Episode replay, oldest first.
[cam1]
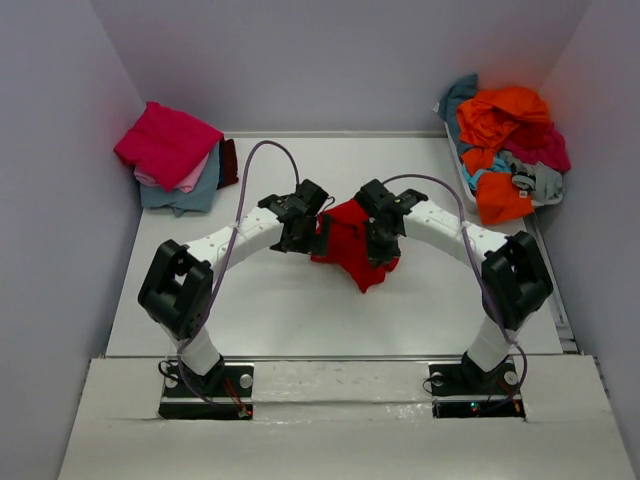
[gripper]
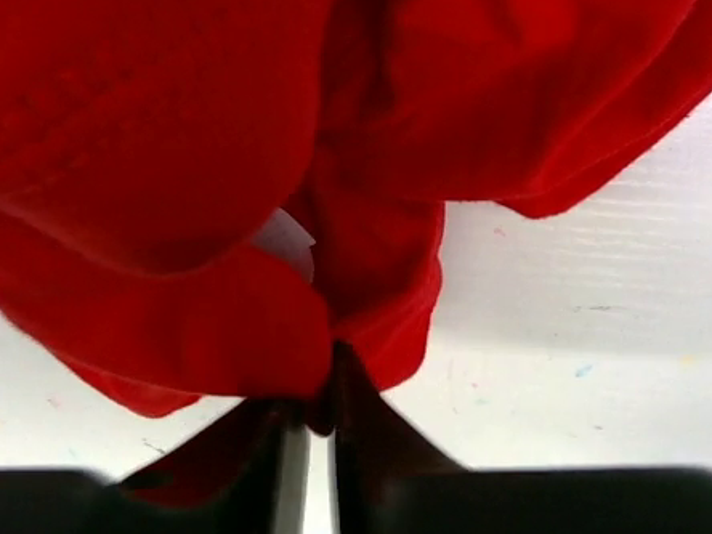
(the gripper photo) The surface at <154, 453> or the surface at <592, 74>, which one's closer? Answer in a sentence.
Out of the surface at <592, 74> and the surface at <154, 453>, closest to the camera is the surface at <592, 74>.
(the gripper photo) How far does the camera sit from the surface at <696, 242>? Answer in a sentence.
The range from the camera to the surface at <696, 242> is 0.173 m.
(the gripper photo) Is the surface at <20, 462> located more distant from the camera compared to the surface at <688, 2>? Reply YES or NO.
YES
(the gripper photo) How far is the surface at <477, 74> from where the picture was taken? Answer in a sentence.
Relative to the camera, the surface at <477, 74> sits at a depth of 0.103 m.
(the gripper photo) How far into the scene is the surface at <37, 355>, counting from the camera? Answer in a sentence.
The camera sees the surface at <37, 355> at a depth of 0.230 m.
